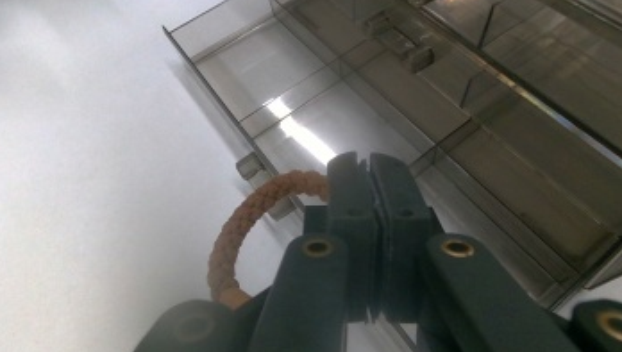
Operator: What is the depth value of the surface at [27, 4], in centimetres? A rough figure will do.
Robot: about 30 centimetres
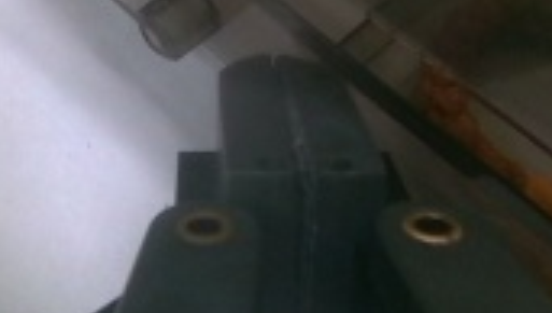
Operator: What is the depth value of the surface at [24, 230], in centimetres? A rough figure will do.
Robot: about 12 centimetres
